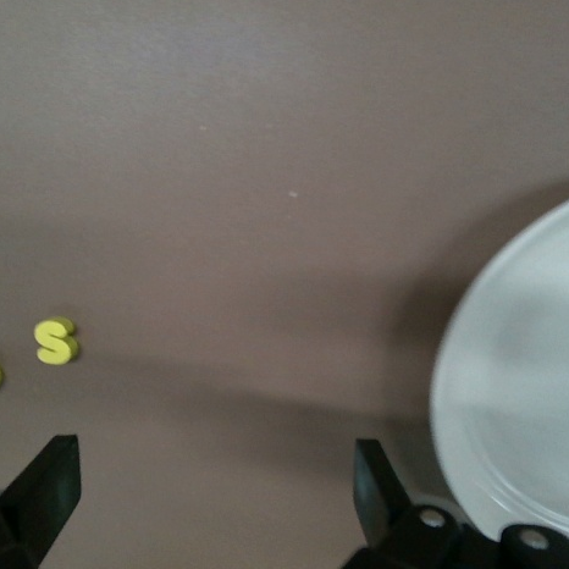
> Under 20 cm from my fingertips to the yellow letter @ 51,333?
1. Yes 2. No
1
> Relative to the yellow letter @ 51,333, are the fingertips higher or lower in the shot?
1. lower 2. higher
1
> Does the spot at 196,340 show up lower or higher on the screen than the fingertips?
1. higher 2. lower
1
